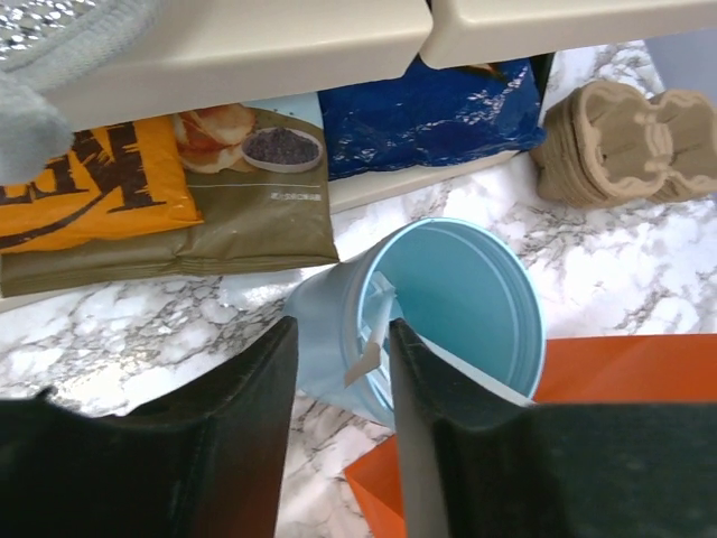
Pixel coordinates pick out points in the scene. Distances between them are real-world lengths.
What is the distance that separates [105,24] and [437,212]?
0.341m

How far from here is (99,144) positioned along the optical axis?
0.227 m

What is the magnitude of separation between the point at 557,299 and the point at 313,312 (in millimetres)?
285

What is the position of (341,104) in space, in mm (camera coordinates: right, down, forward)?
(-15, -124, 319)

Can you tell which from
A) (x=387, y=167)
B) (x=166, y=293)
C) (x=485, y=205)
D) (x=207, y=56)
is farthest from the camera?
(x=485, y=205)

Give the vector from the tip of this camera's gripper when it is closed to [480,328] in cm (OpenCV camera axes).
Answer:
(7.8, 1.4, 11.6)

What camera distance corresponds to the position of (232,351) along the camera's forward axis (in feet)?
1.025

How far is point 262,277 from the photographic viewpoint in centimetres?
32.9

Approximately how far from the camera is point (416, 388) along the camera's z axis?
8.8cm

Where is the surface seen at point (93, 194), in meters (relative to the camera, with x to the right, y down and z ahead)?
(-0.139, -0.041, 0.225)

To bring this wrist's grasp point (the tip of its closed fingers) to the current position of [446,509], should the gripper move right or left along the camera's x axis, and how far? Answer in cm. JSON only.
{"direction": "right", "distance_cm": 1.9}

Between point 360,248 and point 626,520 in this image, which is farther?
point 360,248

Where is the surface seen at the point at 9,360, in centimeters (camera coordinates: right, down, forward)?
(-21.4, 5.2, 26.3)

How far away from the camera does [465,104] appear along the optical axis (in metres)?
0.317

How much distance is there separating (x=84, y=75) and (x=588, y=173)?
14.79 inches

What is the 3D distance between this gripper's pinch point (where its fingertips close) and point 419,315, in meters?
0.181

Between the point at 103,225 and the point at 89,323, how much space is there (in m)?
0.088

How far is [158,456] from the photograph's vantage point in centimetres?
4.9

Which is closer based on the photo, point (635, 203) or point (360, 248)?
point (360, 248)

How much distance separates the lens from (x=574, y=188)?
38.4 cm

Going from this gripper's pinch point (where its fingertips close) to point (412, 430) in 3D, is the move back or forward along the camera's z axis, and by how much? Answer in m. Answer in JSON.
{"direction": "back", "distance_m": 0.063}

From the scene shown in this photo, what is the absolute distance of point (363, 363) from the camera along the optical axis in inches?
7.02

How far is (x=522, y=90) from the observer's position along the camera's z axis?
320 mm

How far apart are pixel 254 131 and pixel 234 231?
6.4 centimetres

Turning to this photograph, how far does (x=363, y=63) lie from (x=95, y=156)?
17.3 cm

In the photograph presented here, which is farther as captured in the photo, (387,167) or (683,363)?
(387,167)

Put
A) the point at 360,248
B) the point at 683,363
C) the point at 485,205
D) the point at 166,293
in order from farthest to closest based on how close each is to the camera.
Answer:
the point at 485,205 > the point at 360,248 > the point at 166,293 > the point at 683,363
